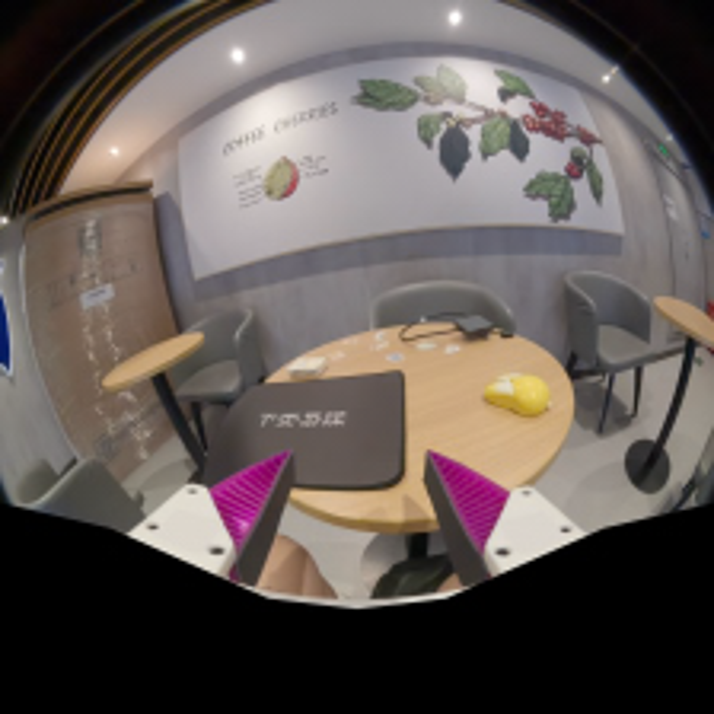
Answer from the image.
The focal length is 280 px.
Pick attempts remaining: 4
Operator: Pixel (473, 546) vs pixel (208, 371), which is nearer the lens? Answer in a sentence.
Robot: In the depth comparison of pixel (473, 546) and pixel (208, 371), the closer one is pixel (473, 546).
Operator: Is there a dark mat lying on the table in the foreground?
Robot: Yes, there is.
Operator: From where this photo was taken, how far away is the yellow mouse near (517, 393)? Answer in a sentence.
Robot: From where the picture was taken, the yellow mouse near (517, 393) is about 31 cm away.
Operator: camera to pixel (524, 533) distance pls
Answer in a sentence.
Robot: Relative to the camera, pixel (524, 533) sits at a depth of 6 cm.
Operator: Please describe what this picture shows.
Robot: The picture shows a seating area with a round wooden table holding a dark mat, a yellow object and a black device with a cable, surrounded by grey chairs, with a coffee cherry illustration on the wall behind and two gripper fingers in the foreground.
Operator: How far from the camera would you say the round wooden table near (476, 447) is? Answer in a sentence.
Robot: From the viewpoint of this photo, the round wooden table near (476, 447) is 28 cm away.
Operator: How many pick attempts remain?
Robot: There are 4 pick attempts remaining.
